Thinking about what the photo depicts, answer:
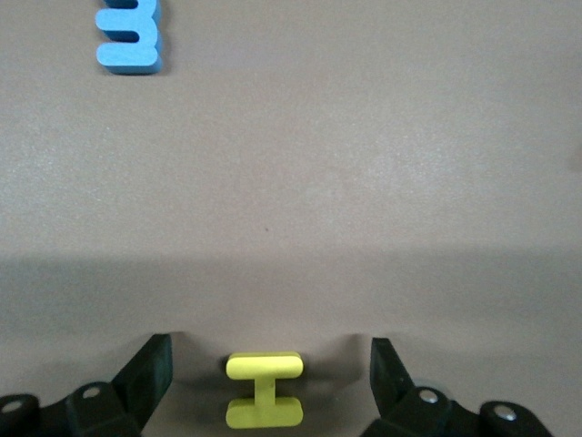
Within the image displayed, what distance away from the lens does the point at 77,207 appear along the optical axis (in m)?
0.143

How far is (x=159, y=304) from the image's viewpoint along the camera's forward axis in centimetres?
14.6

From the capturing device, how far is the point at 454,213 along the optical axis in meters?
0.158

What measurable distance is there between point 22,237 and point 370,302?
5.78 inches

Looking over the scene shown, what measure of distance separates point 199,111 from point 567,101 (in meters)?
0.169

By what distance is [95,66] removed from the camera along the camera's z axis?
145mm

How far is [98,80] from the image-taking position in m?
0.145

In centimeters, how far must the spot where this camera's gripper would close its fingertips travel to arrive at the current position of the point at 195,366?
3.5

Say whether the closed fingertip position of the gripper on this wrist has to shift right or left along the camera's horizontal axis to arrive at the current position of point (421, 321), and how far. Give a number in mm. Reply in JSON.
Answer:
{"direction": "right", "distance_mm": 67}

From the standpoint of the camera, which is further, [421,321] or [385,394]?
[421,321]

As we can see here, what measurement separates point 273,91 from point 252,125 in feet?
0.057

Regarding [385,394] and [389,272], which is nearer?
[385,394]

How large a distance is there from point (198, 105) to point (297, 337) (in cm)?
10.8

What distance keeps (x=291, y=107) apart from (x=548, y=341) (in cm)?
15.9

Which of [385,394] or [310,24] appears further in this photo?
[310,24]

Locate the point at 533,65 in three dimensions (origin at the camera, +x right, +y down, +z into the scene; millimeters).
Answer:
(111, -73, 162)

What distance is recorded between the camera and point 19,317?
14.1 cm

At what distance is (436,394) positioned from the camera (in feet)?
0.343

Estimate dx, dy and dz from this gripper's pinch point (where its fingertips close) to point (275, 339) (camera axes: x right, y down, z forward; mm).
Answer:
(2, -12, -13)

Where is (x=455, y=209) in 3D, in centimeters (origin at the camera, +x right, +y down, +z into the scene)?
(7.3, -0.6, 15.8)

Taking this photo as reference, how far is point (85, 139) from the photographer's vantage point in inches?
5.66

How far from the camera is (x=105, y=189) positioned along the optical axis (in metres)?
0.144

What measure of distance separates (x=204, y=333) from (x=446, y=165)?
12.9 cm

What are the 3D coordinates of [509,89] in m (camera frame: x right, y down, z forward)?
(0.099, -0.061, 0.161)

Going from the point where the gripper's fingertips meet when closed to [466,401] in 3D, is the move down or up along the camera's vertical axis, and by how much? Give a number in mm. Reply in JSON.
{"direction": "down", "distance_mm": 18}
